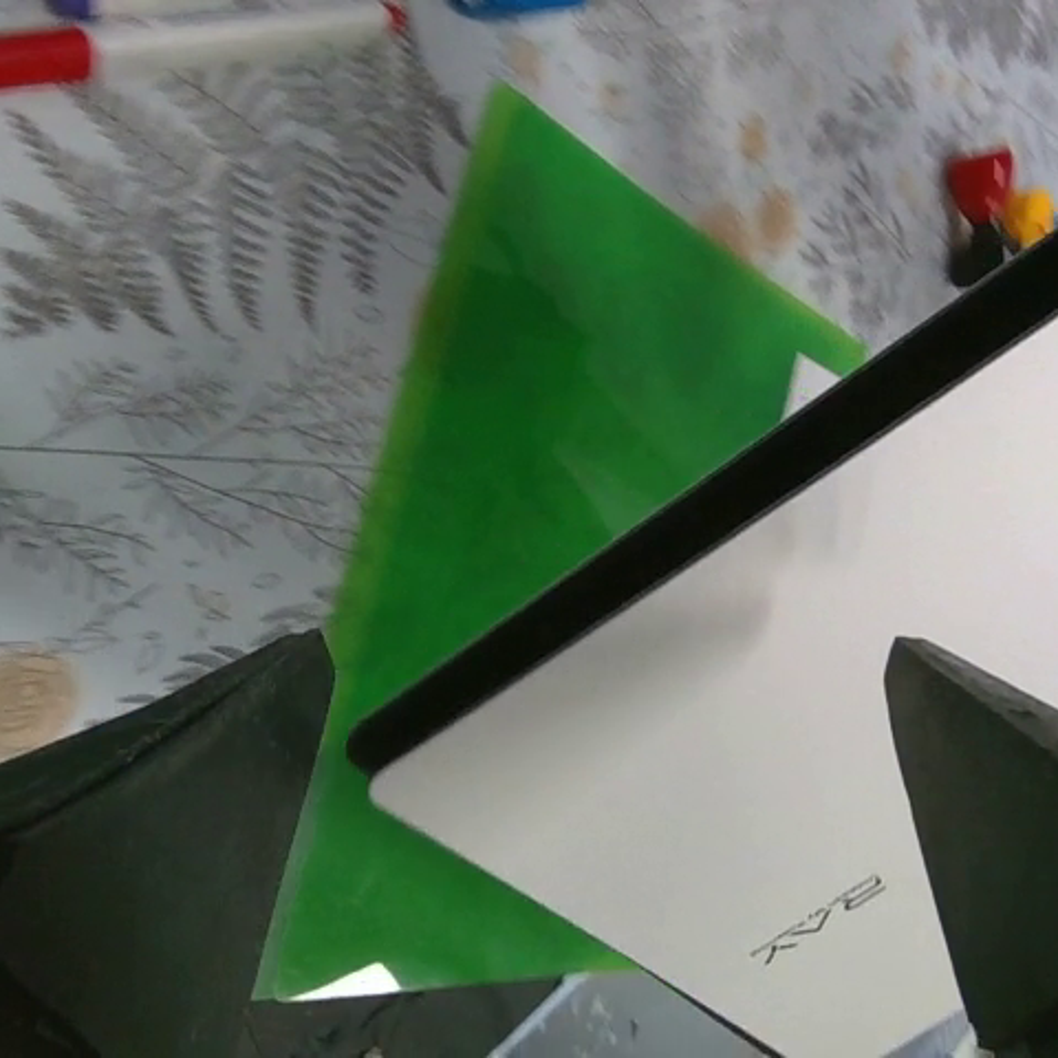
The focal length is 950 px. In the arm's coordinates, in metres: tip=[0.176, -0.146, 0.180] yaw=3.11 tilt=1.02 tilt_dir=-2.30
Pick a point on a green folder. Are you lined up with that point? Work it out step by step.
Green folder: at (609, 342)
Spot straight below the gripper: (599, 657)
Offset right in the picture ~ 0.173 m
Offset up in the picture ~ 0.060 m
Picture right, in the arm's axes = (cos(yaw), sin(yaw)) = (cos(3.11), sin(3.11)) = (-1.000, 0.032)
Picture up, in the arm's axes = (-sin(yaw), cos(yaw)) = (-0.032, -1.000)
Move = offset right * picture right + offset up * picture up = 0.173 * (-1.000, 0.032) + 0.060 * (-0.032, -1.000) = (-0.175, -0.054) m
New position = tip + move = (0.176, -0.146) + (-0.175, -0.054) = (0.001, -0.200) m
Length of the move = sqrt((-0.175)**2 + (-0.054)**2) = 0.183 m
Lined up (within 0.02 m)? 0.183 >= 0.02, so no
